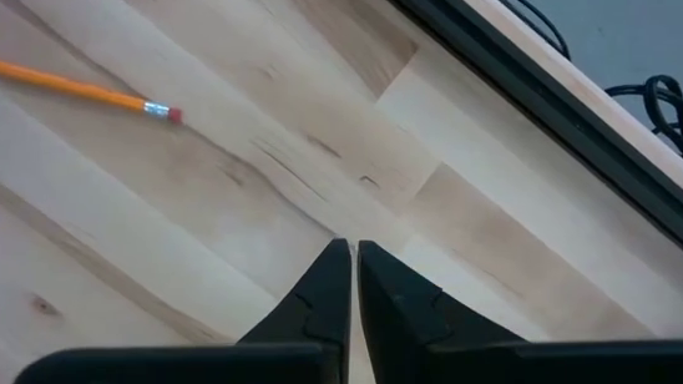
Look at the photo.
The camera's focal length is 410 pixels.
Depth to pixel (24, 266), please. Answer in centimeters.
About 24.0 cm
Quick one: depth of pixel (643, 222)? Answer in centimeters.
About 26.4 cm
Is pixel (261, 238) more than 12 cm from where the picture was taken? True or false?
True
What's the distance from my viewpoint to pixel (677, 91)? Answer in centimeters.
About 27.4 cm
